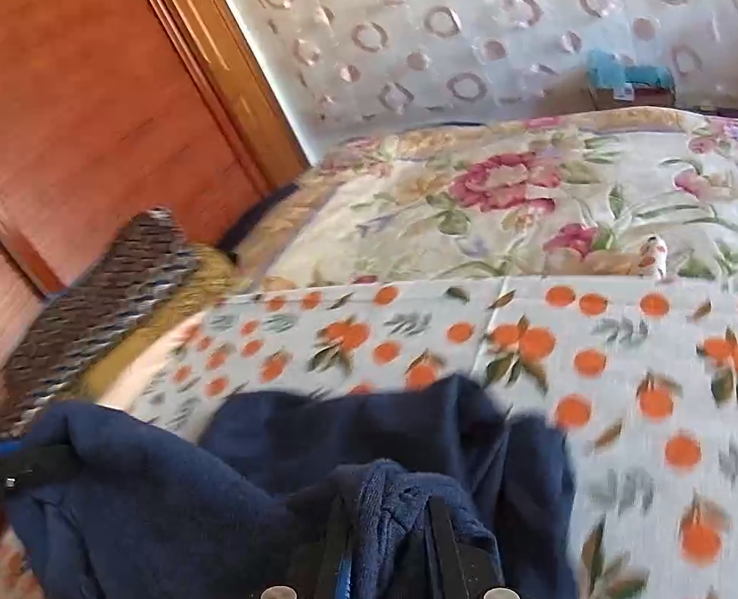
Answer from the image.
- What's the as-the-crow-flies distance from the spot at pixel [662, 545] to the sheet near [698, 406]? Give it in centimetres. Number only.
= 6.8
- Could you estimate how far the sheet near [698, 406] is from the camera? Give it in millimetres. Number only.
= 168
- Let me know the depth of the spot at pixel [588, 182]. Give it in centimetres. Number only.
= 83.2
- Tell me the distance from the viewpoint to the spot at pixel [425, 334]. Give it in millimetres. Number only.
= 271
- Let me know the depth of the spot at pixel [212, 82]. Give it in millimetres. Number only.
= 1229
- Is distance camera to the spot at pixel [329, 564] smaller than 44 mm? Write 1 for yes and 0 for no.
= 0
